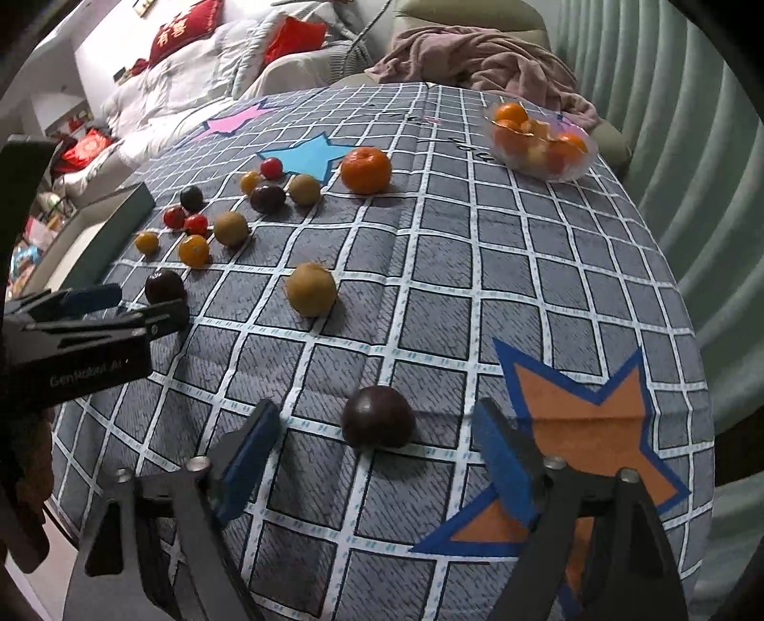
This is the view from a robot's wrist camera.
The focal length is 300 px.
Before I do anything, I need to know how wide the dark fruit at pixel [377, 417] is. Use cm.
Around 2.8 centimetres, I'd say.
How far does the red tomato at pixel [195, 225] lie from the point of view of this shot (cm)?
It's 19.1 centimetres away.
